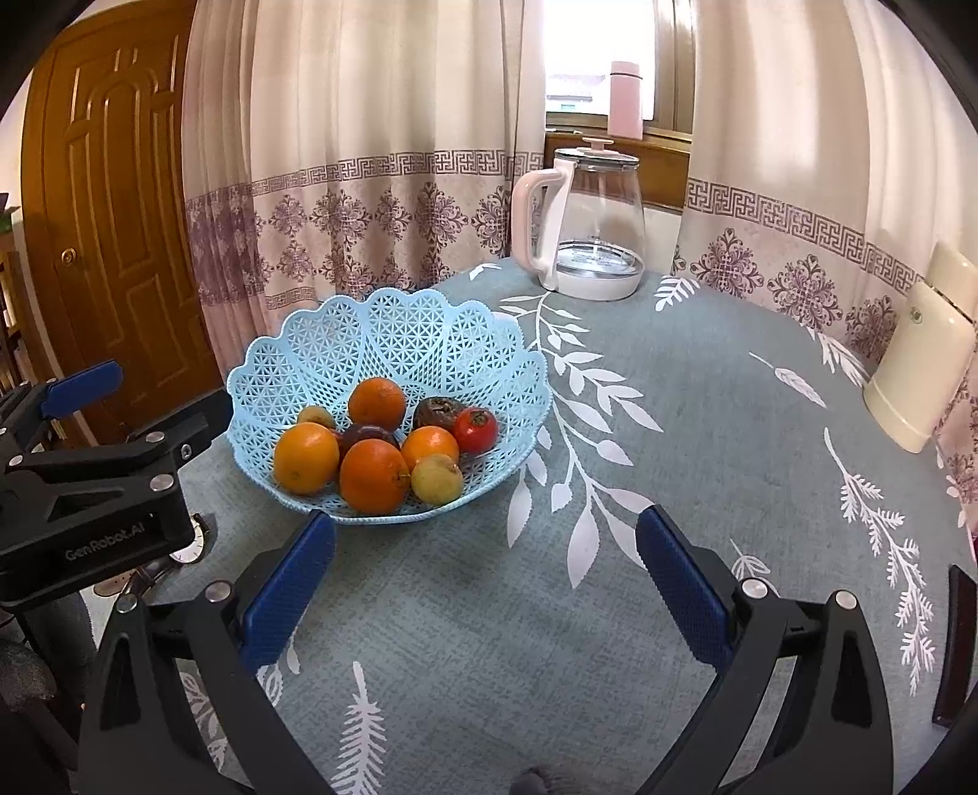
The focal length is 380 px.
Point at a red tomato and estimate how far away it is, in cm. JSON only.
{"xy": [477, 428], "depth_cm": 22.5}
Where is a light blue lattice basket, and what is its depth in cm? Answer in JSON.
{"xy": [433, 346], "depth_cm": 31.0}
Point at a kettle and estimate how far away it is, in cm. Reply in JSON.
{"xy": [588, 255], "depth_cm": 45.8}
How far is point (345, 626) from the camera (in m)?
0.155
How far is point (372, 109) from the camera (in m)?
0.596
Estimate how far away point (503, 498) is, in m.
0.223
